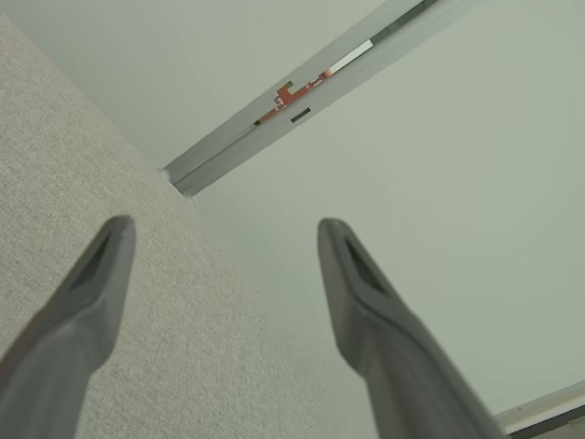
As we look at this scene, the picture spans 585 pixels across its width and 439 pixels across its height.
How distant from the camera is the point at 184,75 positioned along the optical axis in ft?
2.221

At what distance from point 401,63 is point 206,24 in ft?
0.988

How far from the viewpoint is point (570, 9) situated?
71.3cm

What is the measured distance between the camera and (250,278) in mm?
511

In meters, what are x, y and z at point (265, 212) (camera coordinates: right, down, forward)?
(-0.050, -0.014, 0.832)

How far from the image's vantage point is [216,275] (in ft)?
1.406

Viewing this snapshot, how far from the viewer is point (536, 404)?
119.8 centimetres

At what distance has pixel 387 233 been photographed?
0.889 m

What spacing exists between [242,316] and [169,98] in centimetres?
41.3

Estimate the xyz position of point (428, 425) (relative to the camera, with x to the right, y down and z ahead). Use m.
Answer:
(0.018, 0.029, 0.067)

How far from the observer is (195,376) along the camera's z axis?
314 millimetres

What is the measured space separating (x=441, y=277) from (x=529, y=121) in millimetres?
330

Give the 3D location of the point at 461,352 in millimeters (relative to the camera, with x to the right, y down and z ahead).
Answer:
(367, 295, 1089)

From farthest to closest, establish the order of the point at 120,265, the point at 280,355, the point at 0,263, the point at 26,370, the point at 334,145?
1. the point at 334,145
2. the point at 280,355
3. the point at 0,263
4. the point at 120,265
5. the point at 26,370

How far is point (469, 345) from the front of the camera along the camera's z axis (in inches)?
42.69

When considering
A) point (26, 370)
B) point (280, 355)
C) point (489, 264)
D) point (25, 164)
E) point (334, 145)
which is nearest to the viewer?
point (26, 370)

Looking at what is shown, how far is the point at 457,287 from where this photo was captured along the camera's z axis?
98.6 centimetres

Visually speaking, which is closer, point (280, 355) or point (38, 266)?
point (38, 266)

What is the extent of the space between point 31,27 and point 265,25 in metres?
0.348

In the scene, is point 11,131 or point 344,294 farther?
point 11,131

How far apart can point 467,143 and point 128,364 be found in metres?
0.699

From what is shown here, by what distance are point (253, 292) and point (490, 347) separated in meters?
0.794

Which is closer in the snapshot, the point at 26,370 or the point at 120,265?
the point at 26,370
